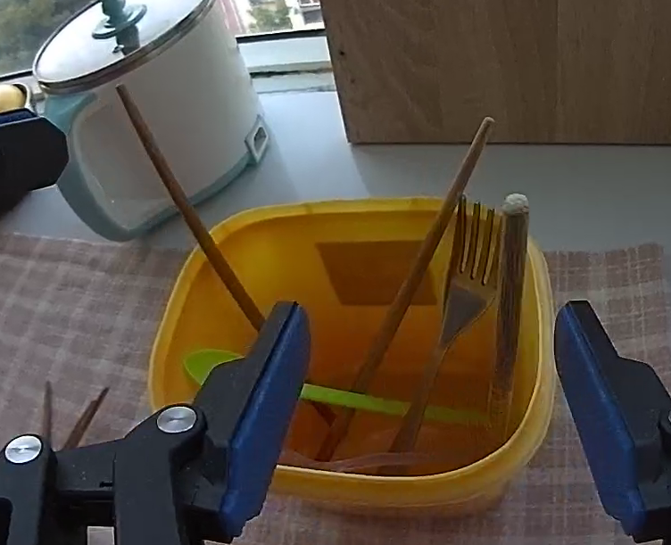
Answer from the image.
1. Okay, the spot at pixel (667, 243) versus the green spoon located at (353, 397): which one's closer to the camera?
green spoon located at (353, 397)
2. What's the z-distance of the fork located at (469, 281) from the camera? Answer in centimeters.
22.2
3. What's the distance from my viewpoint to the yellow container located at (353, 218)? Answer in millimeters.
229
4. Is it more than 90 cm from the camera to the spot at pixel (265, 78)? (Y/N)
N.
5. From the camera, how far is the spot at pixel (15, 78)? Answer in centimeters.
69.3
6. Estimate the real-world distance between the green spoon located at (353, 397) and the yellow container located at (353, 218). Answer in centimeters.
8.3
